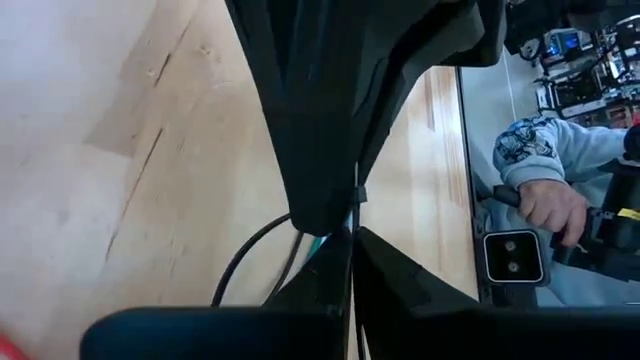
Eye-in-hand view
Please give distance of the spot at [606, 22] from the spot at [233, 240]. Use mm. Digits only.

691

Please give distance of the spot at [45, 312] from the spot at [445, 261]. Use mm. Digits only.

249

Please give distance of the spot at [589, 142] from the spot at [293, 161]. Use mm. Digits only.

764

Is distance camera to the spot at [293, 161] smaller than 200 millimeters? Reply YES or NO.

YES

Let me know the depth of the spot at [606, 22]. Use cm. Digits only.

52

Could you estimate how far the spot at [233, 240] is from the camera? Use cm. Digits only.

14

